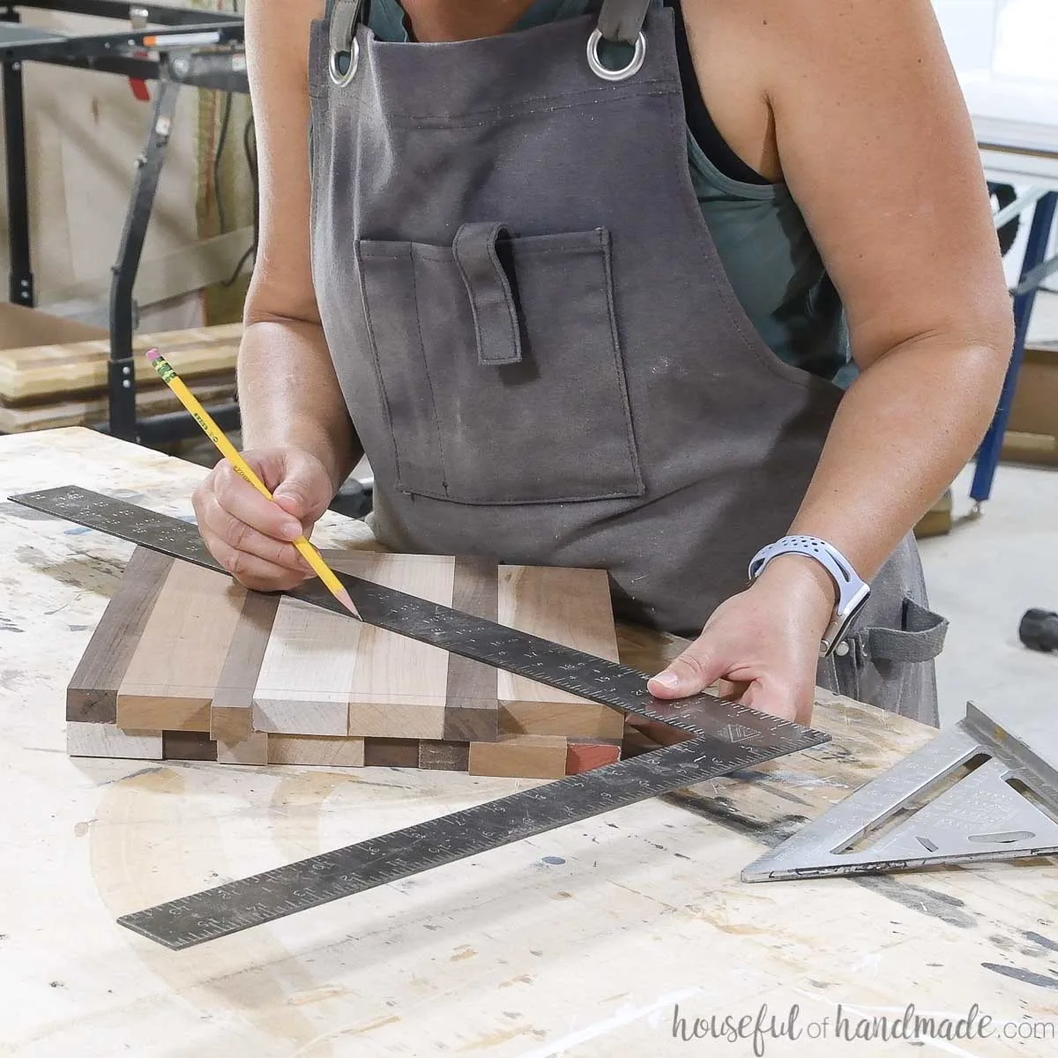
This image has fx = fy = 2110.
[request] Give me the depth of the wristwatch at <837, 572>.
[reply] 114.6 centimetres
[request] Can you measure the wristwatch at <837, 572> to the steel ruler at <478, 822>?
[reply] 27.7 centimetres
[request] Estimate the distance from the camera to pixel <676, 802>.
[reply] 105.7 centimetres
[request] At what distance from the camera does the steel ruler at <478, 822> appear?
[reply] 98.1 centimetres
[request] Camera-to-yellow pencil at <244, 470> range?
[reply] 123.4 centimetres
[request] is pixel <718, 306> nearer to camera compared to pixel <940, 904>
Write 1 for yes and 0 for no.
[reply] 0
